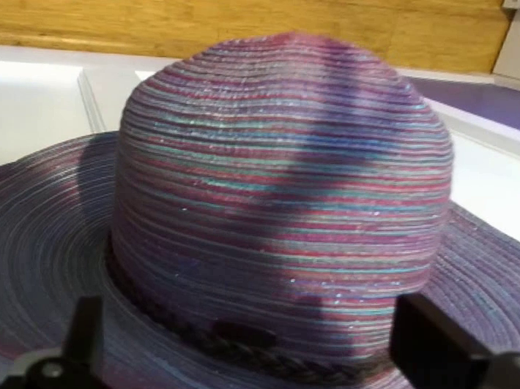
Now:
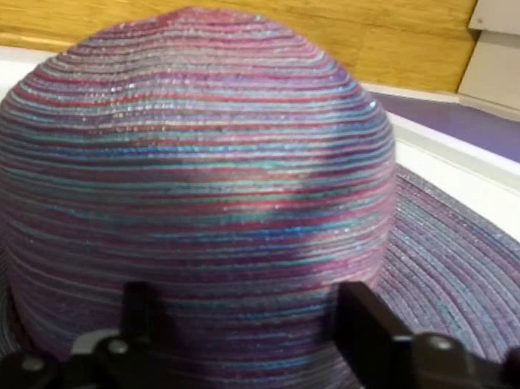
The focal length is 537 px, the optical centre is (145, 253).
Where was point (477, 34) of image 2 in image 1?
[511, 13]
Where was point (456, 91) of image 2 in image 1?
[491, 71]
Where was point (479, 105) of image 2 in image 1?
[515, 85]
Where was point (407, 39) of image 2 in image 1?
[440, 21]
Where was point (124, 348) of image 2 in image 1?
on the gripper
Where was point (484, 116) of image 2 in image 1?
out of view
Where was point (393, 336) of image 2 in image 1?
on the gripper
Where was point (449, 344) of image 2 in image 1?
on the gripper
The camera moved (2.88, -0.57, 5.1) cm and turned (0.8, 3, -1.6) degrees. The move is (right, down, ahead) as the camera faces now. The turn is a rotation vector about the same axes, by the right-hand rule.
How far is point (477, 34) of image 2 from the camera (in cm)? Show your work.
Match in image 1: (511, 13)
Lens distortion: small
Corrected for the turn = (511, 13) rotated by (-0.8, -3, 1.6) degrees = (475, 39)
Parallax in y = 39 - 34 = 5 px, too small to triangulate
Depth by eye ~ 139.4 cm
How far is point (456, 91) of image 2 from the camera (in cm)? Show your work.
Match in image 1: (491, 71)
Lens distortion: small
Corrected for the turn = (491, 71) rotated by (-0.8, -3, 1.6) degrees = (456, 94)
Parallax in y = 94 - 91 = 3 px, too small to triangulate
Depth by eye ~ 146.0 cm
